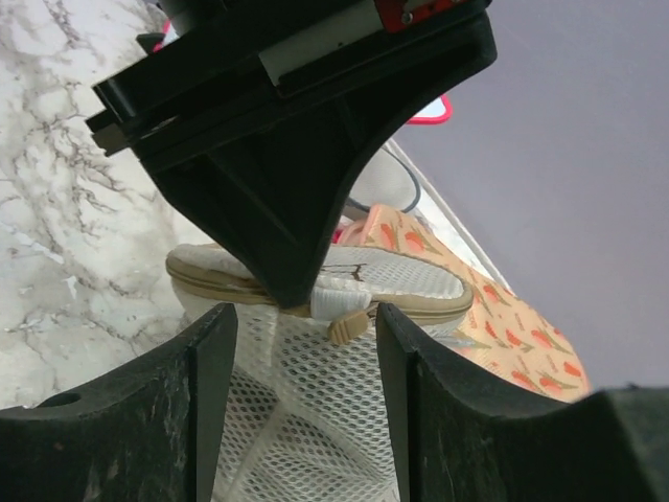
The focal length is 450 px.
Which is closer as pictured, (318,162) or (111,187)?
(318,162)

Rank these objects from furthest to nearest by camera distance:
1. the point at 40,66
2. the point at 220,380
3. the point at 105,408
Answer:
the point at 40,66 > the point at 220,380 > the point at 105,408

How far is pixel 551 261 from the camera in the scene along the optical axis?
0.621m

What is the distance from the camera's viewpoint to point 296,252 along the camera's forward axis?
161 mm

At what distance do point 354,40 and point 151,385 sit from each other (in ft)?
0.263

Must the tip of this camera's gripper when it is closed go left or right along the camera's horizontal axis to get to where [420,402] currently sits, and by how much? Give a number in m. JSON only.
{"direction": "right", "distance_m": 0.026}

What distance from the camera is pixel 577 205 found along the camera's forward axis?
59.5 cm

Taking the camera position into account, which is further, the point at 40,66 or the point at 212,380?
the point at 40,66

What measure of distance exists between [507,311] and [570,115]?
0.927ft

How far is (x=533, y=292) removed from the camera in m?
0.639

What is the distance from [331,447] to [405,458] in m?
0.113

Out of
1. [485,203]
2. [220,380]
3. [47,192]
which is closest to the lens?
[220,380]

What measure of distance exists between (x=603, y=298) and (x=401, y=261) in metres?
0.454

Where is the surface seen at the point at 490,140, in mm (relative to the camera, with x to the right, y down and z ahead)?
(233, -165, 683)

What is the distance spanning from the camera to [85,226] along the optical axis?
0.320m

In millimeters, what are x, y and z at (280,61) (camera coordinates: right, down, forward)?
(-12, -43, 102)

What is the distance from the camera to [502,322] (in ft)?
1.644

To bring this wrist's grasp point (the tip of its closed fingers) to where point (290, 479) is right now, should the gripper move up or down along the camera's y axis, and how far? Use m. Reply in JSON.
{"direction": "down", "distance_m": 0.088}

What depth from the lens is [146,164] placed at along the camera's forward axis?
129 mm

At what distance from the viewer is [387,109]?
116mm

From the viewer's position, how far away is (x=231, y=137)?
119 millimetres

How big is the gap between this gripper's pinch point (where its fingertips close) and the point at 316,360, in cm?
4.3

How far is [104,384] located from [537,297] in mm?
644

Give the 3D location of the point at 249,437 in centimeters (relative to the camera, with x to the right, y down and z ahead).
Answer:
(-3.9, 8.6, 20.7)

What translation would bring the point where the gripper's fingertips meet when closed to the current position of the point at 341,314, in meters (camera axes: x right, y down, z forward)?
(0.013, 0.006, 0.030)

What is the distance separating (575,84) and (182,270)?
592 mm

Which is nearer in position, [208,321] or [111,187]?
[208,321]
